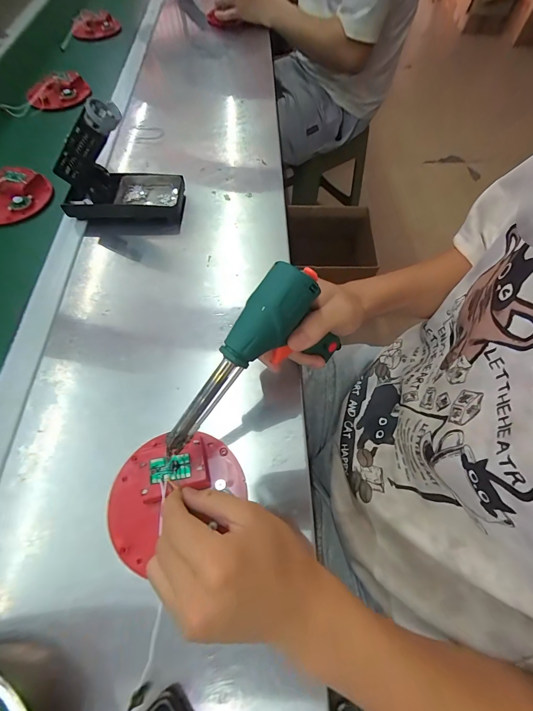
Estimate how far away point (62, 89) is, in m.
0.65
